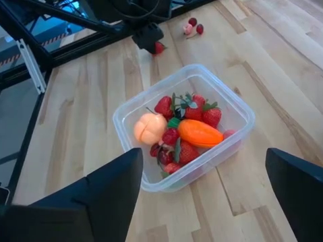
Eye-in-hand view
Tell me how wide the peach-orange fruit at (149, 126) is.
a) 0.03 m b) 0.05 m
b
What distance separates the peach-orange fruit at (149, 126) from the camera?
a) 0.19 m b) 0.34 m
b
